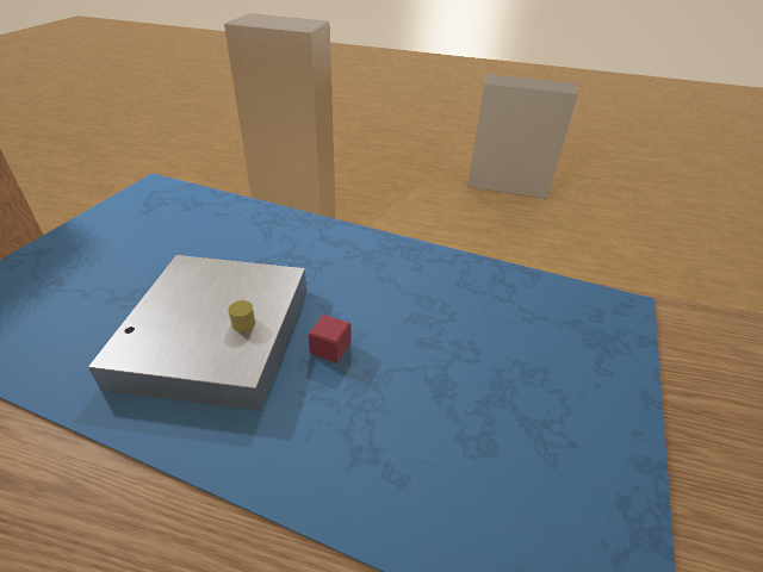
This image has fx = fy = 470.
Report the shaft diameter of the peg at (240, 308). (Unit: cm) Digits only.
1.9

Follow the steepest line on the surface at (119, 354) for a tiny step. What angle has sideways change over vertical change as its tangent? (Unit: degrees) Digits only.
90

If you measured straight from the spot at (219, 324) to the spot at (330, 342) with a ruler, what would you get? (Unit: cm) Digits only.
9.1

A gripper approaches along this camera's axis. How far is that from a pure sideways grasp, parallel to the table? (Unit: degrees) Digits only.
40

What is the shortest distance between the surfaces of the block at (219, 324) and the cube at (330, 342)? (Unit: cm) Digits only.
2.3

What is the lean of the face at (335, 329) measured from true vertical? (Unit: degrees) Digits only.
89

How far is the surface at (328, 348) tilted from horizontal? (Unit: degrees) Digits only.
89

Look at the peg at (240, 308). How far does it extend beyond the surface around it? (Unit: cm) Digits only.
1.6

